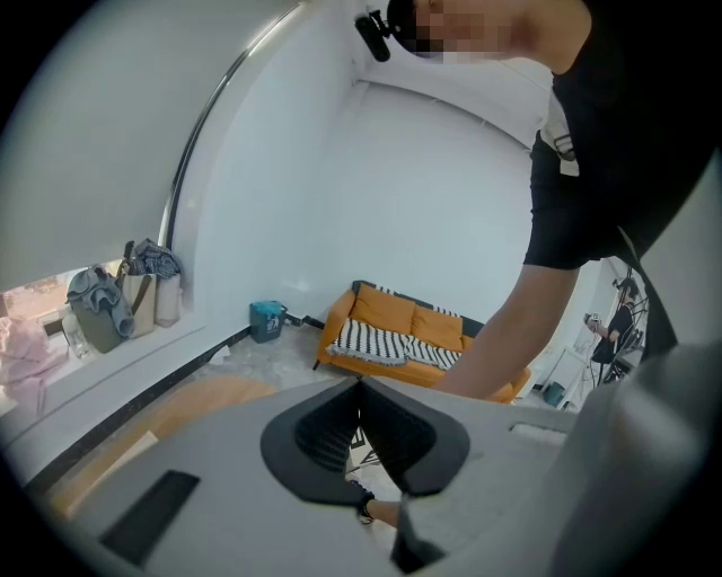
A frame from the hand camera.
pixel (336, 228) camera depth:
157.1 centimeters.
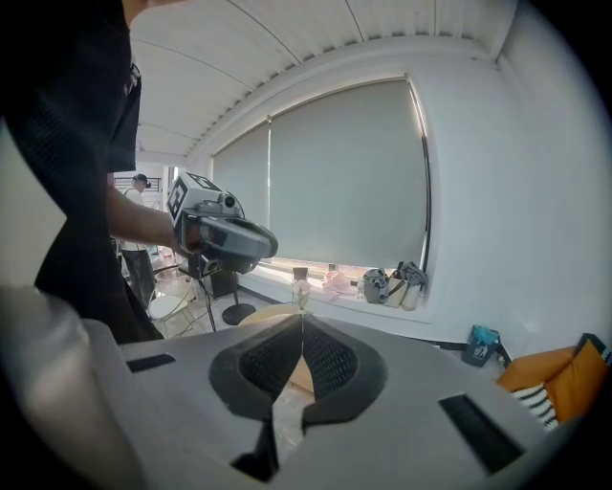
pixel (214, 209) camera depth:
18.8 centimeters.
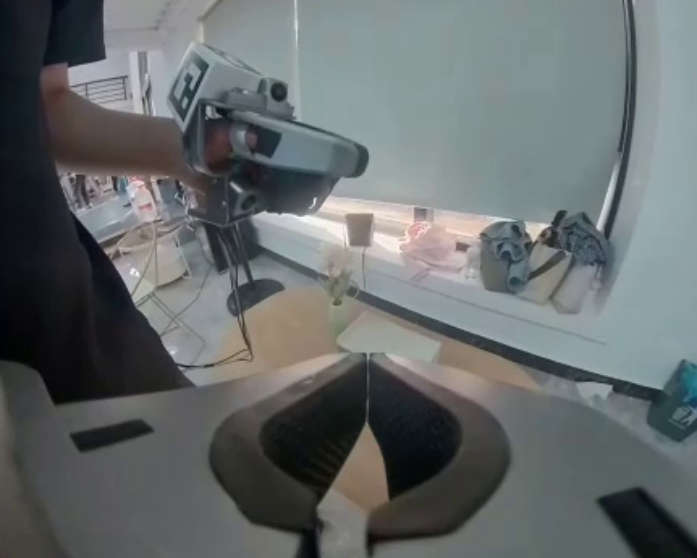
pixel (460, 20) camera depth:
58.9 centimeters.
